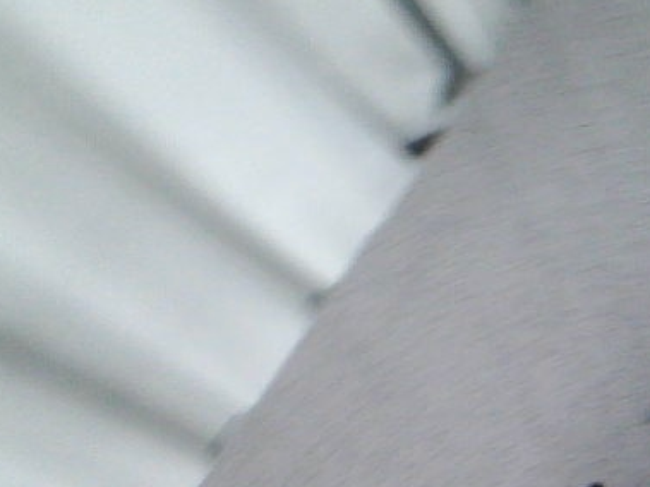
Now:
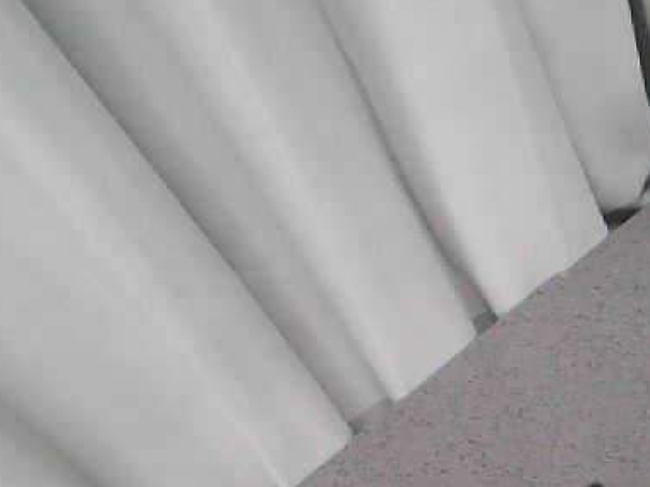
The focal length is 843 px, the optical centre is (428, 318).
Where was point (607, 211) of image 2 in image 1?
[409, 143]
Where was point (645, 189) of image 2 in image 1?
[442, 107]
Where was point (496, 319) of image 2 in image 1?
[323, 300]
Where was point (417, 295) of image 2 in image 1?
[221, 309]
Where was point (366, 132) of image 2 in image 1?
[83, 155]
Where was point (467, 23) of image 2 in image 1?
out of view
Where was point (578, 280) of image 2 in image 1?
[397, 231]
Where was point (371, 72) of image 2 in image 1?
[63, 84]
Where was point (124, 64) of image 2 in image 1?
out of view
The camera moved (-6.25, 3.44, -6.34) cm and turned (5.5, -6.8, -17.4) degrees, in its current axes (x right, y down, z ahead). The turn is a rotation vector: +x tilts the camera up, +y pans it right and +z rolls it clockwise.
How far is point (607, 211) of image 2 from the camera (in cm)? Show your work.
Same point in image 1: (409, 143)
Lens distortion: small
Corrected for the turn = (409, 143) rotated by (-5.5, 6.8, 17.4) degrees = (548, 241)
Disparity in x = 548 − 607 = -59 px
Pixels from centre = 548 − 428 = 120 px
Depth = (focal length × move right − pixels from centre × move ahead) ÷ disparity = (843 × (-6.25) − 120 × (-6.34)) ÷ (-59) = (-5268.75 − (-760.8)) ÷ (-59) = -4507.95 ÷ (-59) = 76.4 cm
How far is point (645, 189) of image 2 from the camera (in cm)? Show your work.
Same point in image 1: (442, 107)
Lens distortion: small
Corrected for the turn = (442, 107) rotated by (-5.5, 6.8, 17.4) degrees = (590, 217)
Disparity in x = 590 − 645 = -55 px
Pixels from centre = 590 − 428 = 162 px
Depth = (focal length × move right − pixels from centre × move ahead) ÷ disparity = (843 × (-6.25) − 162 × (-6.34)) ÷ (-55) = (-5268.75 − (-1027.08)) ÷ (-55) = -4241.67 ÷ (-55) = 77.1 cm
